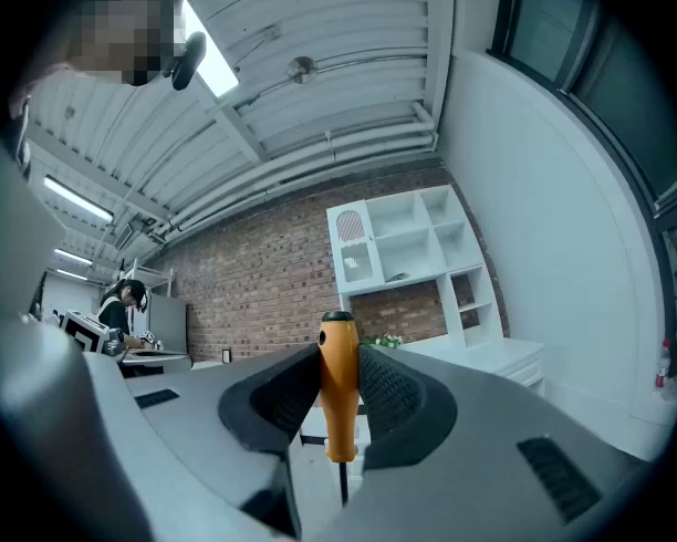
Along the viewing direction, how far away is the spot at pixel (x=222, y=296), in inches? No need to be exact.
about 66 inches

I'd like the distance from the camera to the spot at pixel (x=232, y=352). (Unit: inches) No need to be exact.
about 58 inches

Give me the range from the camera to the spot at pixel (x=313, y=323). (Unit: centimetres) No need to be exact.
about 138 centimetres

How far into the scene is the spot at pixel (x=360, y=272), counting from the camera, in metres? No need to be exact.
about 1.07 metres

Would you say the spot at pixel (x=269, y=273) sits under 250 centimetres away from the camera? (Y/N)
Y

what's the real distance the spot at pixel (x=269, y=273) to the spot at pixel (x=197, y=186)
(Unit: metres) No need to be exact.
about 1.69 metres

